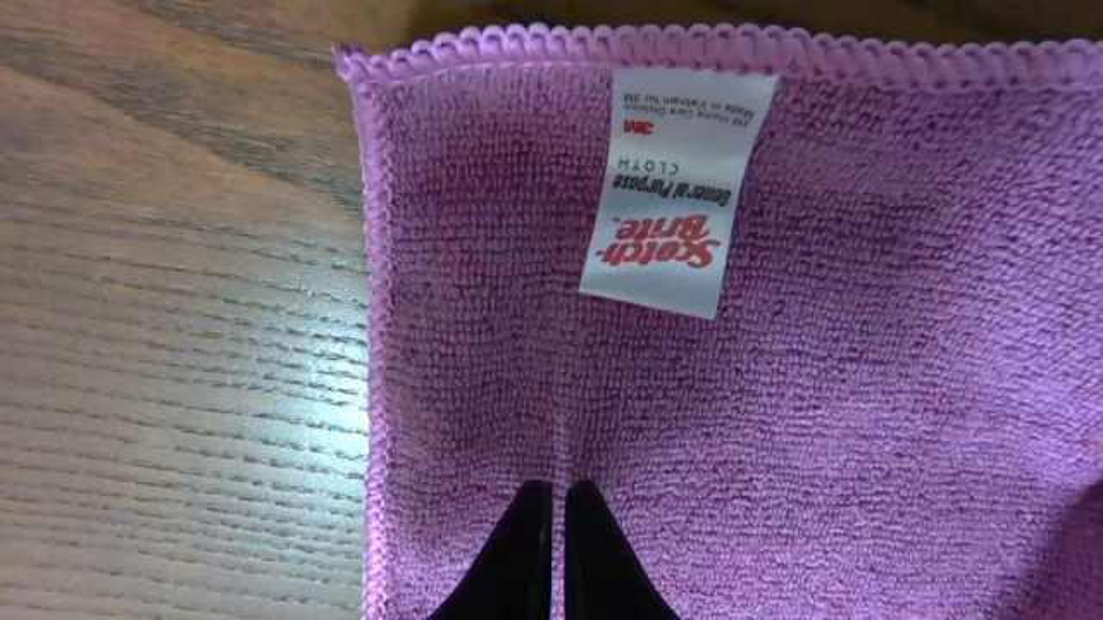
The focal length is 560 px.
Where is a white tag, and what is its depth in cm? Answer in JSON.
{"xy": [686, 111], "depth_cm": 8.5}
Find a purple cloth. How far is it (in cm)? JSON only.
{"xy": [836, 441], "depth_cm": 10.3}
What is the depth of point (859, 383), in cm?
9.9
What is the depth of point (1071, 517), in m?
0.109
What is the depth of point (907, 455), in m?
0.104
